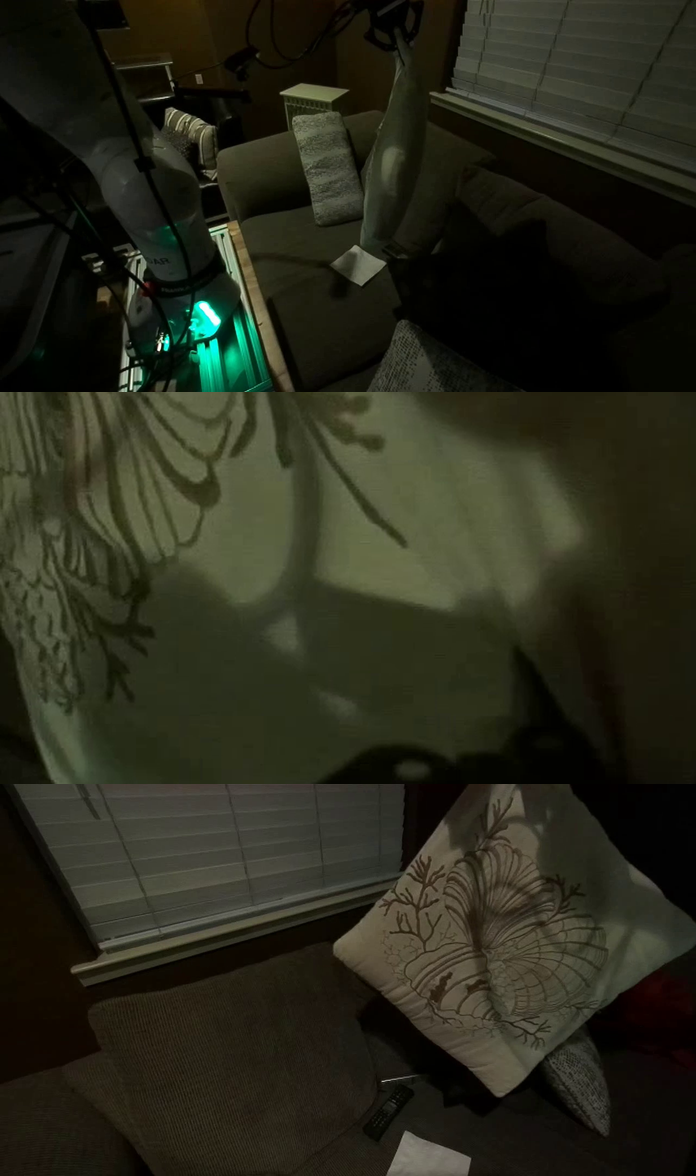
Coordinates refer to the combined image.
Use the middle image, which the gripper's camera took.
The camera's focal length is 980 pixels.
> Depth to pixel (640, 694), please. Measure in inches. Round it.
5
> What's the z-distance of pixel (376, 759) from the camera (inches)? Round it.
5
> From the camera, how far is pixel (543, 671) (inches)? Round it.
5
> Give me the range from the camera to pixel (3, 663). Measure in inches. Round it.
39
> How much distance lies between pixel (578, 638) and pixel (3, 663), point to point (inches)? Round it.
37
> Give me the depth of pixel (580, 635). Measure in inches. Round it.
5
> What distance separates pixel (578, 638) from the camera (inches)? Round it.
5
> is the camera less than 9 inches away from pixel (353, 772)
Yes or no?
yes
